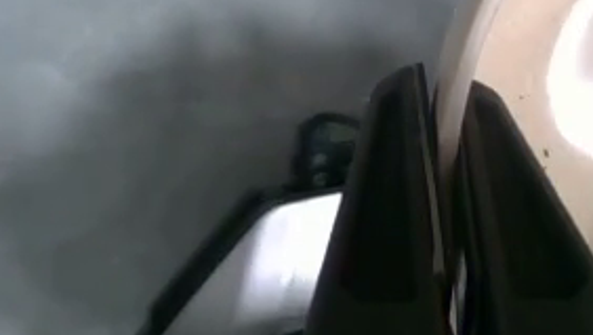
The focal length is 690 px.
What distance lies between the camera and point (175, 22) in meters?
0.69

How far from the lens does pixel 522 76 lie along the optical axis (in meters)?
0.15

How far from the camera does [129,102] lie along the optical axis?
27.32 inches

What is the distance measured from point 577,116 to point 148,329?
0.42 meters

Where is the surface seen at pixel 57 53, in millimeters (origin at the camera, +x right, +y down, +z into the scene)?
(-221, -108, 672)

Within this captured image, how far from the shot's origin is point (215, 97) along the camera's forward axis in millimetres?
709

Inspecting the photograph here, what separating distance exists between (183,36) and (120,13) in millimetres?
62

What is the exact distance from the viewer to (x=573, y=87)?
16.0cm

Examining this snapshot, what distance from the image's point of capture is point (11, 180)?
69.1cm

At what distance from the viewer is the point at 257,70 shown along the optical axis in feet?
2.33

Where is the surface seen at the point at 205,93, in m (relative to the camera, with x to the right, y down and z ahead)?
(-0.089, -0.075, 0.706)

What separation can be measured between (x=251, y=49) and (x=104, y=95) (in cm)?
14.9

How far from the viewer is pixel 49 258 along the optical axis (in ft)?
2.35

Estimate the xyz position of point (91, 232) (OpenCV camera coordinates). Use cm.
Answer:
(-19.9, 6.4, 71.6)

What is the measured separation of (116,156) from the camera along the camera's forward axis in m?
0.70

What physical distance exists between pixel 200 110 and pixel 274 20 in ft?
0.39

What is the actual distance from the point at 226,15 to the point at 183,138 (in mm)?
130

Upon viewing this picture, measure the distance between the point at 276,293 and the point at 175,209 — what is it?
0.25 metres
